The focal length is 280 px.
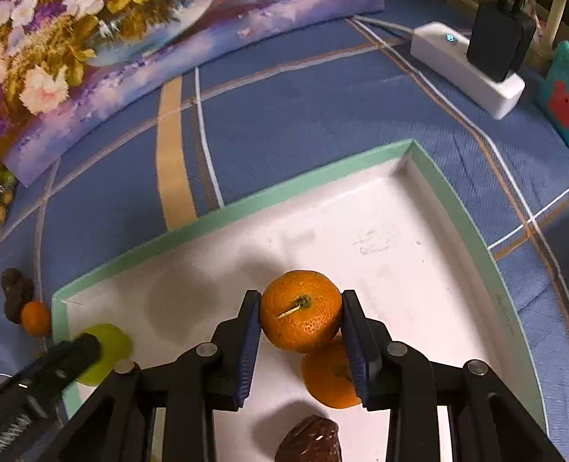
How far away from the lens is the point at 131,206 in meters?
0.203

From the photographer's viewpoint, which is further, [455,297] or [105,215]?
[105,215]

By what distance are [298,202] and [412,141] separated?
0.258ft

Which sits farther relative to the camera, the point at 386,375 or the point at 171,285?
the point at 171,285

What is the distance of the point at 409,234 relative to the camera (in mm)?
152

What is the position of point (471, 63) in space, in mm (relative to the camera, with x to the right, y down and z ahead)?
(157, -143, 161)

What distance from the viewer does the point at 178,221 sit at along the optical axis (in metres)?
0.187

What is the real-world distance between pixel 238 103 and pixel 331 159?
0.105 m

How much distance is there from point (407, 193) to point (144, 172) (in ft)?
0.681

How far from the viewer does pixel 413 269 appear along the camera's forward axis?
0.144 metres

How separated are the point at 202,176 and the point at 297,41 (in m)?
0.192

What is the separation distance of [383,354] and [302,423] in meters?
0.078

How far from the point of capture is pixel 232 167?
19.2 cm

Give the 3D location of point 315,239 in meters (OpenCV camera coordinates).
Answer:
(0.018, 0.005, 0.164)

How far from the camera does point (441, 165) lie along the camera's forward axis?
0.163m

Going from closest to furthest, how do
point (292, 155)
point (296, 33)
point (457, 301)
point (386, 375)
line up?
1. point (386, 375)
2. point (457, 301)
3. point (292, 155)
4. point (296, 33)

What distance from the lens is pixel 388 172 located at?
164 mm

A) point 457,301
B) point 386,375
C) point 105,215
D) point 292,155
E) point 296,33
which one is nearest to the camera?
point 386,375

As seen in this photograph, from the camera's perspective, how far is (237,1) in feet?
0.716

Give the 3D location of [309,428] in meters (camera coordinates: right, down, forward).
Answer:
(0.011, 0.098, 0.110)

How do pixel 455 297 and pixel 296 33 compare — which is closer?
pixel 455 297

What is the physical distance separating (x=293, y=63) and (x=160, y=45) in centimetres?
15.6

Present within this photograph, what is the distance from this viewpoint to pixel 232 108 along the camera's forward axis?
0.219m
